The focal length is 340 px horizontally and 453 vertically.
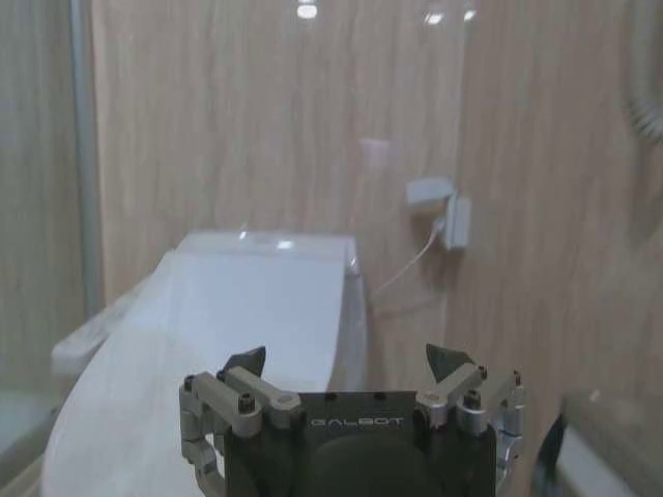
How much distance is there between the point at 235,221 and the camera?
1010 mm

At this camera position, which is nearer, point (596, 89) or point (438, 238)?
point (596, 89)

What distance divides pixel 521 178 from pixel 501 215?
0.273 feet

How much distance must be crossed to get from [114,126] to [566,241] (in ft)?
3.794

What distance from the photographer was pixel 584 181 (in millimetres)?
412

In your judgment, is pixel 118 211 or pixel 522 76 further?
pixel 118 211

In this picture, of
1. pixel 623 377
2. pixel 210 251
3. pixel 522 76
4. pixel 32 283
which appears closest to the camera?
pixel 623 377

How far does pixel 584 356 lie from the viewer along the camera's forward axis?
400mm

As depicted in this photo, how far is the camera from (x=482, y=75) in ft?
2.535

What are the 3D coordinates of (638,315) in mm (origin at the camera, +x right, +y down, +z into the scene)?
(306, 48, 327)

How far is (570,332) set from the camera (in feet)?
1.408

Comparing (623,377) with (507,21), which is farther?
(507,21)

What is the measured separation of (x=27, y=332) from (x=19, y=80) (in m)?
0.487

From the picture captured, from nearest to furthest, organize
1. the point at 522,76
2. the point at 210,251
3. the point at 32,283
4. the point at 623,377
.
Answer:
the point at 623,377 < the point at 522,76 < the point at 210,251 < the point at 32,283

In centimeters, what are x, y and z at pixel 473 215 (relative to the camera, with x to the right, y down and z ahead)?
(33.9, -6.5, 79.5)

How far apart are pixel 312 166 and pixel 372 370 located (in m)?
0.490

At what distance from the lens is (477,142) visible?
31.17 inches

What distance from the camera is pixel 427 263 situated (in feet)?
3.176

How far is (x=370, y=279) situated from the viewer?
0.994 meters

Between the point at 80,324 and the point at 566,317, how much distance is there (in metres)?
1.242

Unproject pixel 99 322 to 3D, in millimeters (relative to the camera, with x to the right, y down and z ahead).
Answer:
(-431, 99, 614)

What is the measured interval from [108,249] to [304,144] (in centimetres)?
66.7

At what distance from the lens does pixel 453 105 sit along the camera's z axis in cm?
93.6
